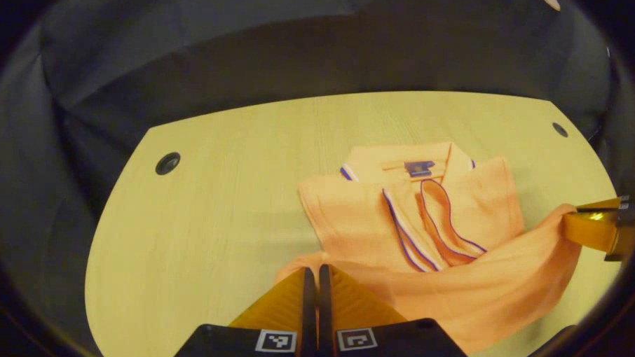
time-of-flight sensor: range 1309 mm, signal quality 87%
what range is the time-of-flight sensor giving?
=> the time-of-flight sensor reads a range of 1309 mm.
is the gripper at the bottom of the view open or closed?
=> it looks closed, with its two fingers together.
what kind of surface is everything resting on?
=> it's all on a pale wooden table.
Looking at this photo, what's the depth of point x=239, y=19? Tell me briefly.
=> From the lens, point x=239, y=19 is about 0.272m away.
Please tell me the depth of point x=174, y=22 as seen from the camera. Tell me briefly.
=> Point x=174, y=22 sits 0.255m from the camera.
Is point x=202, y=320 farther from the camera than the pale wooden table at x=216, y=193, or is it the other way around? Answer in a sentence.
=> From the camera's viewpoint, the farther of point x=202, y=320 and the pale wooden table at x=216, y=193 is the pale wooden table at x=216, y=193.
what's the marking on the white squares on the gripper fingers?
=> black and white square tag patterns
